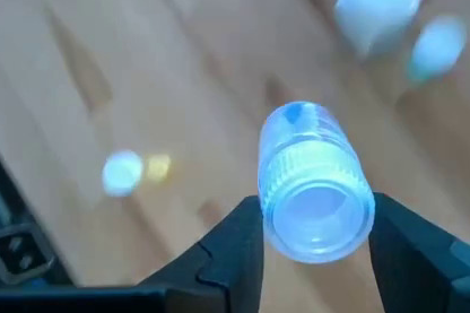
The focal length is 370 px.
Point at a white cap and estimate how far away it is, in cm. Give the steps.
Location: (123, 164)
Edge pixels: (104, 166), (139, 181)
Size in the image = √((139 − 104)² + (181 − 166)²) = 38 px
Physical size ≈ 2.8 cm
Depth = focal length × physical size / size in the image = 370 × 2.8 / 38 = 27.3 cm
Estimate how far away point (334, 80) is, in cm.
29.7
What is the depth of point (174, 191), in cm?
31.9
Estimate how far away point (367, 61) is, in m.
0.293
